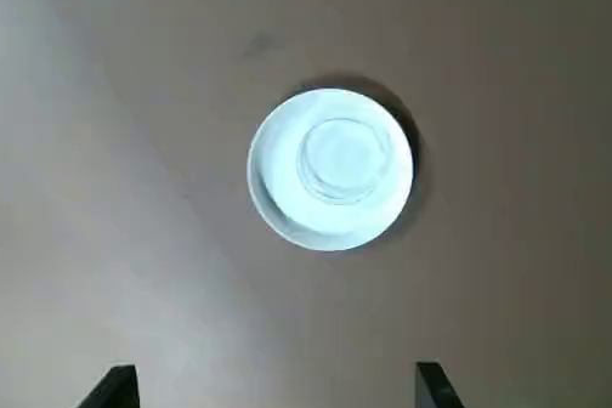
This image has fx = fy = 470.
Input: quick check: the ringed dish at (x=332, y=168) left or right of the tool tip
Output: right
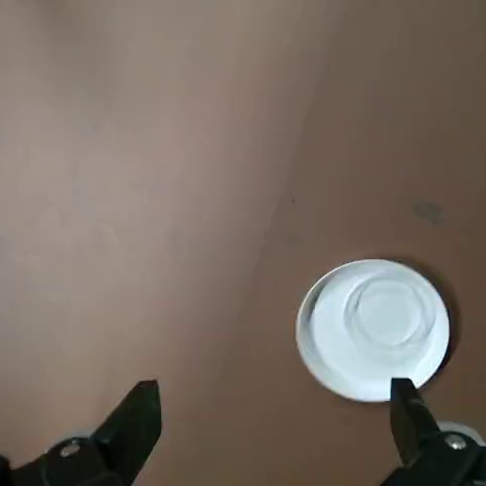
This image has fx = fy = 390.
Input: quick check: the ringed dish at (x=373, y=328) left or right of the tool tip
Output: right
